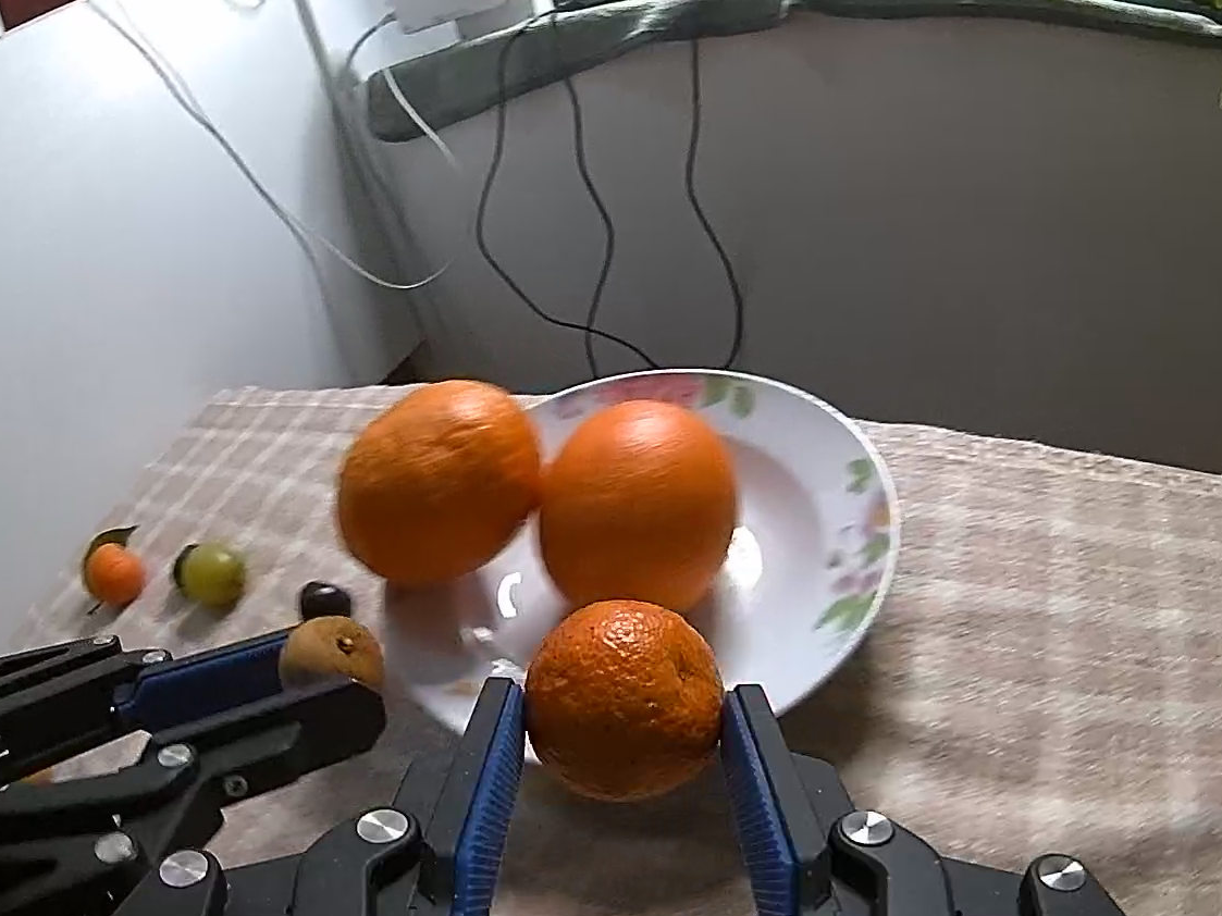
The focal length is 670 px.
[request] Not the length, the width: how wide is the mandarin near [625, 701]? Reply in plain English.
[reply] I'd put it at 1.4 inches.
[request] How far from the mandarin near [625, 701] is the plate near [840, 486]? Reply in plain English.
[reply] 5.6 inches
